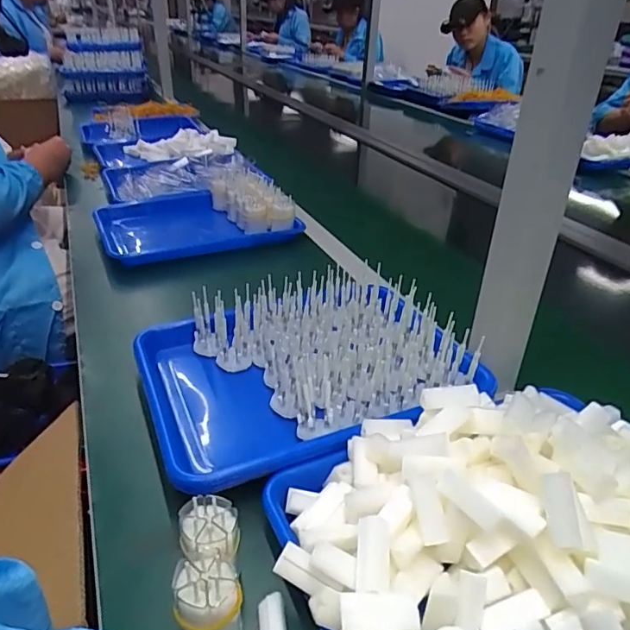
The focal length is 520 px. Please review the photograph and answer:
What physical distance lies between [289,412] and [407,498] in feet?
0.567

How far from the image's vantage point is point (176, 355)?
60.0cm

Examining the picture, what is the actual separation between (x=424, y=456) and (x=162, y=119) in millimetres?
1508

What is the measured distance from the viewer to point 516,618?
336mm

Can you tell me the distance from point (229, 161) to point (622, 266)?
85.6cm

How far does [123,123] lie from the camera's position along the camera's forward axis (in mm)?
1499

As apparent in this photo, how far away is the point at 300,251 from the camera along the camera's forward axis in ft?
2.927

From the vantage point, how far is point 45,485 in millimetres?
826

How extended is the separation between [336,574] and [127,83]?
222.6cm

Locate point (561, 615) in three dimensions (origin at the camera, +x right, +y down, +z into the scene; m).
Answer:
(0.153, 0.187, 0.332)

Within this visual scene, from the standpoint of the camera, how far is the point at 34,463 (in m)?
0.822

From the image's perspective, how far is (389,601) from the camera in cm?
31.5

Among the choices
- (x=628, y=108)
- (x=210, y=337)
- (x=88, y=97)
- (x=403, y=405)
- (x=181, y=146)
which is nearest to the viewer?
(x=403, y=405)

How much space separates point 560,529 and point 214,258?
24.44 inches

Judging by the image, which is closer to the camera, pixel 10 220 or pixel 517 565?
pixel 517 565

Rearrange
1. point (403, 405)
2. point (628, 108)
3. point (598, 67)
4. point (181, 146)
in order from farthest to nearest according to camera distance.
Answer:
point (628, 108)
point (181, 146)
point (403, 405)
point (598, 67)

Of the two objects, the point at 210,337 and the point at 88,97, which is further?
the point at 88,97

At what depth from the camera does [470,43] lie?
99.87 inches

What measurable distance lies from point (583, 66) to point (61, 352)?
1062 millimetres

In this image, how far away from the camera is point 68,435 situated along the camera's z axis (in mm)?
829

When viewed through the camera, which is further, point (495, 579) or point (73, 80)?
point (73, 80)

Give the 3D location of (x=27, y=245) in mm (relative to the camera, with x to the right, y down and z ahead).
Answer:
(-603, -145, 1081)

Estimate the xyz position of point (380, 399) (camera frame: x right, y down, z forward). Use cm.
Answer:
(6.3, 8.2, 51.4)
